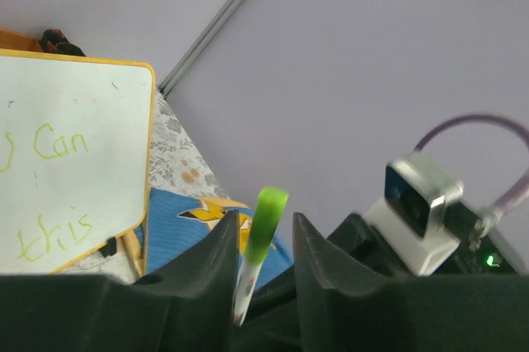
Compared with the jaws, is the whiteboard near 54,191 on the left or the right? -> Left.
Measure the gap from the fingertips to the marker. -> Approximately 0.022 meters.
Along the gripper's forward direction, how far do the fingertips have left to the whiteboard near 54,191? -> Approximately 0.151 meters.
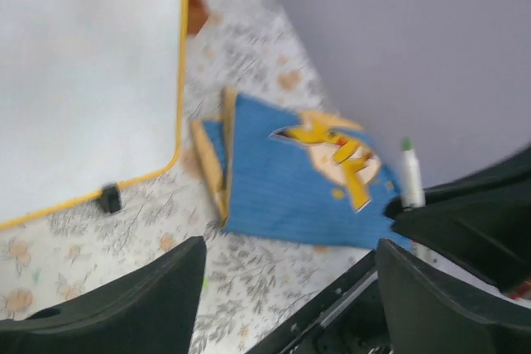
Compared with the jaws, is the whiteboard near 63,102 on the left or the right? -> Left.
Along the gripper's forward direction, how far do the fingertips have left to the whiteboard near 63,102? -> Approximately 0.149 meters.
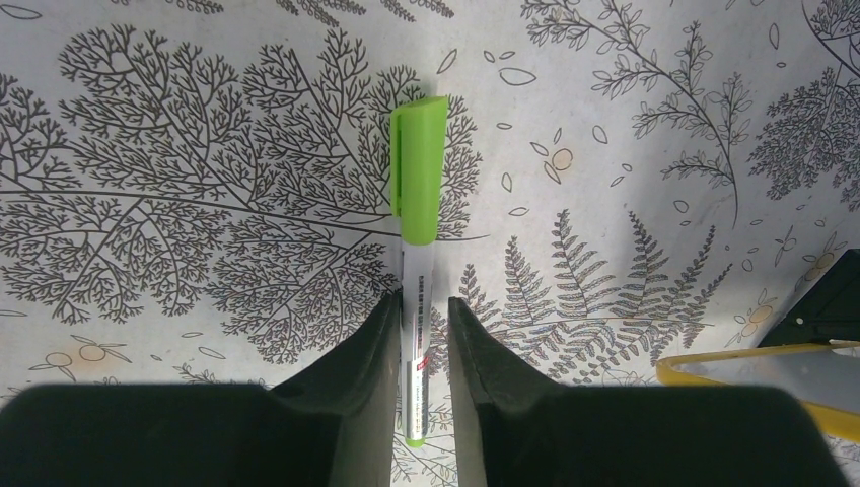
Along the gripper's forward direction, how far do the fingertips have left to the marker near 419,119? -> Approximately 0.013 meters.
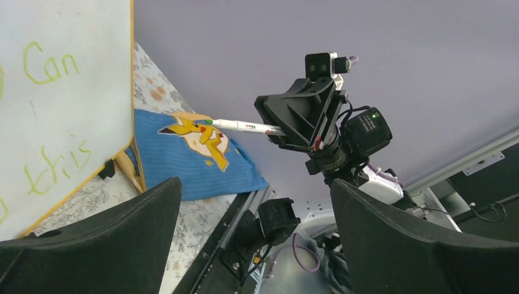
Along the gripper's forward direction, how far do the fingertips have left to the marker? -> Approximately 0.105 meters.
